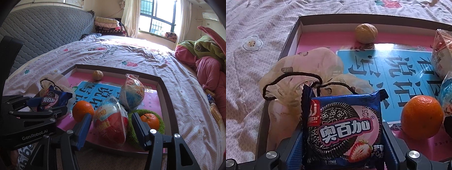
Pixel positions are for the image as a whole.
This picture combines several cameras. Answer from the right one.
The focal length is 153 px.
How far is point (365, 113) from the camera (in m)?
0.11
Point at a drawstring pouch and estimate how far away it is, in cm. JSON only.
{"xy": [307, 69], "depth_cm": 11.1}
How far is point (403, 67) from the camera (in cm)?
19.3
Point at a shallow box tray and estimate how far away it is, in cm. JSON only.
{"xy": [295, 32], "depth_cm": 20.7}
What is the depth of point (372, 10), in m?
0.30
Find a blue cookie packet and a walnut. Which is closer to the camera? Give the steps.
Blue cookie packet: at (344, 133), depth ≈ 10.0 cm
Walnut: at (366, 33), depth ≈ 20.6 cm
Comparison: 10.0 < 20.6
Closer to the camera: blue cookie packet
